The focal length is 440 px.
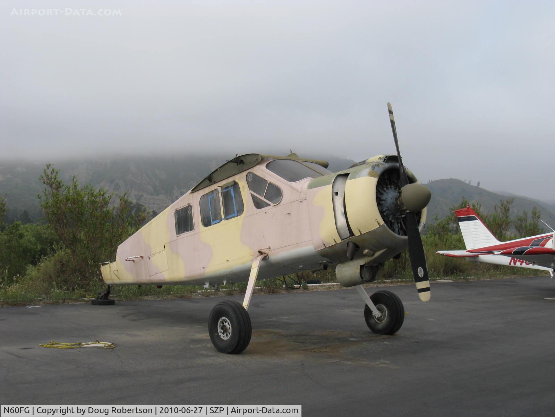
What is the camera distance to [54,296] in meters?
13.0

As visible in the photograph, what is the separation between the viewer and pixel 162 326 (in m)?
9.05

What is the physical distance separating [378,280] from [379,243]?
13.8 m

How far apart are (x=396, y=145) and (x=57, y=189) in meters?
12.4

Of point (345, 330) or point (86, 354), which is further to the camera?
point (345, 330)

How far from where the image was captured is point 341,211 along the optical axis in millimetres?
6355

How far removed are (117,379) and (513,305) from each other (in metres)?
10.9

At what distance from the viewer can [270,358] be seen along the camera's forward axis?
6.18 metres

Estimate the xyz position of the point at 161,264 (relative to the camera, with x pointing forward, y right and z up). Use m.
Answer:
(9.70, -2.56, -1.22)

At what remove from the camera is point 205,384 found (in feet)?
15.8

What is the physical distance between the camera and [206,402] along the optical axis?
4.25 meters

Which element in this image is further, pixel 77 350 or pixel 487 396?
pixel 77 350

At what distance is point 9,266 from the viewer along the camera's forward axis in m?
18.6

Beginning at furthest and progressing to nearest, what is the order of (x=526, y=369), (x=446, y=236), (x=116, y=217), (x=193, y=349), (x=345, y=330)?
(x=446, y=236) > (x=116, y=217) > (x=345, y=330) > (x=193, y=349) > (x=526, y=369)

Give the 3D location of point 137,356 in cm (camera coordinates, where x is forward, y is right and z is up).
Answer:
(624, -198, -209)

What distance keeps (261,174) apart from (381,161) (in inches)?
83.0

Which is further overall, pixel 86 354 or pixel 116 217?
pixel 116 217

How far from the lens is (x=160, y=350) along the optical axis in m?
6.66

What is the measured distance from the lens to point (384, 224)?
20.0 feet

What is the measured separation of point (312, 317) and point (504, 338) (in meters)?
4.10

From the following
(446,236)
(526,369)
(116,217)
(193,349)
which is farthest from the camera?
(446,236)

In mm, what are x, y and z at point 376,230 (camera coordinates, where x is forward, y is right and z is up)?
(6117, 1374, -311)

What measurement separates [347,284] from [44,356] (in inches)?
176
